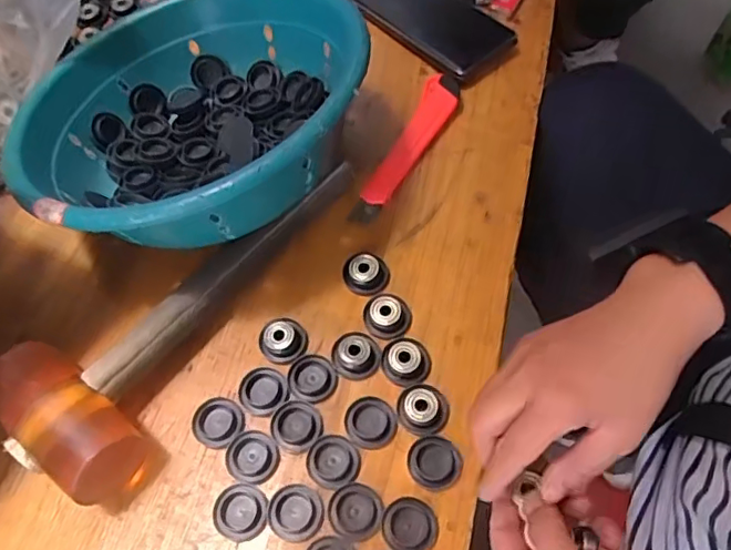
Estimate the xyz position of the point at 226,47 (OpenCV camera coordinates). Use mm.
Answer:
(-123, -201, 552)

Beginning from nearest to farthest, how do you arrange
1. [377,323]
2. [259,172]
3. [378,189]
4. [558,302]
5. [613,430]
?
[613,430] < [259,172] < [377,323] < [378,189] < [558,302]

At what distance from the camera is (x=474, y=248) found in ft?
1.556

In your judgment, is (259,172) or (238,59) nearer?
(259,172)

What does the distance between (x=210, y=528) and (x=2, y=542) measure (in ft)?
0.435

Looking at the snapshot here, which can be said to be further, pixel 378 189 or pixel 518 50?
pixel 518 50

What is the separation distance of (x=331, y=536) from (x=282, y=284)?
7.11 inches

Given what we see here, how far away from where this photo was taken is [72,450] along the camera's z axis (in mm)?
367

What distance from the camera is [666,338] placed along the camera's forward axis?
0.323 metres

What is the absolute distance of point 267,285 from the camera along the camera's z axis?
1.531ft

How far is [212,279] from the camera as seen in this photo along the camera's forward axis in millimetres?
437

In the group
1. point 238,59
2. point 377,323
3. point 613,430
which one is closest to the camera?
point 613,430

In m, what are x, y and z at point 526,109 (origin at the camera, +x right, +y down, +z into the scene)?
(0.140, -0.143, 0.542)

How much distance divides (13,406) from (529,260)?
50.6cm

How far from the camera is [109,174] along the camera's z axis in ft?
1.694

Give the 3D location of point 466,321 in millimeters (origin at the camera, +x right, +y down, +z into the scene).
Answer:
(72, 33, 444)

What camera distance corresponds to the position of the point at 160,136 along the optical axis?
52.4cm

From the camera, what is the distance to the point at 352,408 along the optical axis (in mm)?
415

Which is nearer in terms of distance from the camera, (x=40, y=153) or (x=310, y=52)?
(x=40, y=153)

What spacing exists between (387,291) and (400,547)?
172mm

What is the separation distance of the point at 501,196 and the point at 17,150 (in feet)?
1.160

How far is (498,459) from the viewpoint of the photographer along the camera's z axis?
13.38 inches

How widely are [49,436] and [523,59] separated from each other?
18.96 inches
